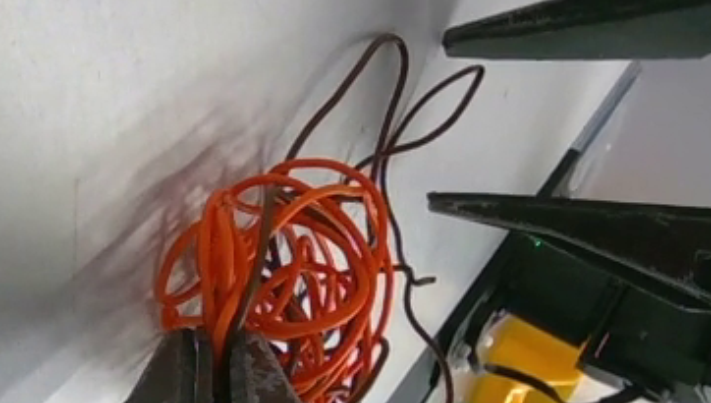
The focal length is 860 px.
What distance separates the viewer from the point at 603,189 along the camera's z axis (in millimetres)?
913

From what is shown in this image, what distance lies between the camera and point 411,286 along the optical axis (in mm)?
356

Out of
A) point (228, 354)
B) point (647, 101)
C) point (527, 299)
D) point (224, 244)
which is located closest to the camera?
point (228, 354)

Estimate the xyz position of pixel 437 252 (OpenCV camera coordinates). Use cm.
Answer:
(3.4, 2.2, 37.7)

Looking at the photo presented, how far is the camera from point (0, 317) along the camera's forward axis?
0.380 feet

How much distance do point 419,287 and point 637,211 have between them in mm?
187

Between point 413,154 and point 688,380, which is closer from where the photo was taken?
point 413,154

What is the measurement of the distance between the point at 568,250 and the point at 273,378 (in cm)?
12.5

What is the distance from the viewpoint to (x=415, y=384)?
1.638 feet

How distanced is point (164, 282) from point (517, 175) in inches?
13.31

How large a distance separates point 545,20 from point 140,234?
0.119 m

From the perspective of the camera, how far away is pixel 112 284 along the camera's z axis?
5.53 inches

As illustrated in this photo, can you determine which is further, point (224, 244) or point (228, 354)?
point (224, 244)

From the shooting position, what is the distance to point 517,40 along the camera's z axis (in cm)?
22.1

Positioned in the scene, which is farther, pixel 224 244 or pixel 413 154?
pixel 413 154

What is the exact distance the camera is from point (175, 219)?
0.492 feet

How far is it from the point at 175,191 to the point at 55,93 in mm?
42

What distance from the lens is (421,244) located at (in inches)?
13.33

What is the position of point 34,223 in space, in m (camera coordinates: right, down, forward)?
(-0.045, 0.003, 0.114)

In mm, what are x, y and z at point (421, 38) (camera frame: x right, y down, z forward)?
(16, -42, 226)

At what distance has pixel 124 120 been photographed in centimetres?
12.3

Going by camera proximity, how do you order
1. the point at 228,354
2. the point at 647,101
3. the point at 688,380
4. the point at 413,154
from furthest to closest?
1. the point at 647,101
2. the point at 688,380
3. the point at 413,154
4. the point at 228,354

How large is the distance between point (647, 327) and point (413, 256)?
0.831 feet
